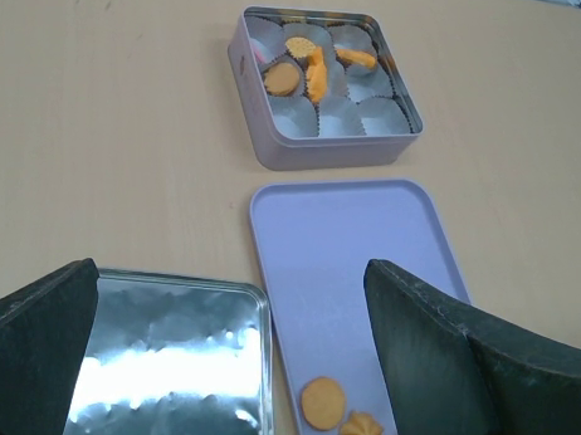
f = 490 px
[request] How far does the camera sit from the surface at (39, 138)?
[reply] around 438 mm
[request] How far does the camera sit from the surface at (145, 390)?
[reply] around 380 mm
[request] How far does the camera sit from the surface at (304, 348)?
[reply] around 444 mm
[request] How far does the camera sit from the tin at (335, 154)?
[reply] around 522 mm
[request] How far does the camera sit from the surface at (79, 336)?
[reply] around 132 mm
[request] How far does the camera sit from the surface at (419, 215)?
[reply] around 561 mm
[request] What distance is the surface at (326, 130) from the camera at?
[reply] around 553 mm
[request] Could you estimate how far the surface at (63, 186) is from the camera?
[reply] around 427 mm
